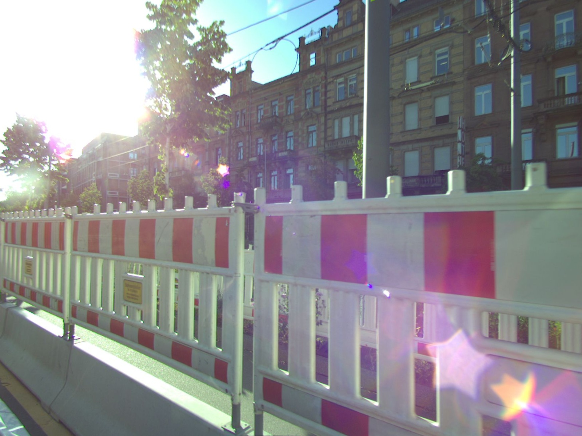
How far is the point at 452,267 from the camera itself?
3.30 m

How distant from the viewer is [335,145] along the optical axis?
107 ft

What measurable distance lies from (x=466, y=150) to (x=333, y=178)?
11.2 metres

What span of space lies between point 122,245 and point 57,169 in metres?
13.0

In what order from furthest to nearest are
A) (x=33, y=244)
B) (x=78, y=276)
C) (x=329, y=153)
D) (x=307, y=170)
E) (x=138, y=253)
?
(x=329, y=153)
(x=307, y=170)
(x=78, y=276)
(x=138, y=253)
(x=33, y=244)

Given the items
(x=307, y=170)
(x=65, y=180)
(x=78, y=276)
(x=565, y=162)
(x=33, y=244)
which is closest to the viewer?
(x=33, y=244)

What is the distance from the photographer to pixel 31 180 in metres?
13.7

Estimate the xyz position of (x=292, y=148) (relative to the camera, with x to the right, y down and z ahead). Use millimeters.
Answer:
(162, -6964, 37495)

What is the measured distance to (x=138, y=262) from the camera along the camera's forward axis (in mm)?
6784

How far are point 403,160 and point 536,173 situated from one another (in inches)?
368

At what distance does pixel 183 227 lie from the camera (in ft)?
165

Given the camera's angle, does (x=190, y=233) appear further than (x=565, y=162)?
Yes

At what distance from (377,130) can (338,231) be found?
96.9 ft

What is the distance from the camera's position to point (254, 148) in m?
41.2

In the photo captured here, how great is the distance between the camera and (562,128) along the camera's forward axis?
78.0ft

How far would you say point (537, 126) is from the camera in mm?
24406

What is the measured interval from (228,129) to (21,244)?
358 centimetres

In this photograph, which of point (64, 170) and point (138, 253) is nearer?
point (138, 253)

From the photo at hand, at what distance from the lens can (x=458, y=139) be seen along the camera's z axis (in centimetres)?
2563

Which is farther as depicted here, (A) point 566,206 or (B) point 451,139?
(B) point 451,139

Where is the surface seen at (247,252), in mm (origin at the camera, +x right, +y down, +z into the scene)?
(-2209, 1725, 18379)

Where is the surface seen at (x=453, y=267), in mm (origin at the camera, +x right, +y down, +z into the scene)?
(1329, 393, 3043)

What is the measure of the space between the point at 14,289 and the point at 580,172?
1120 inches
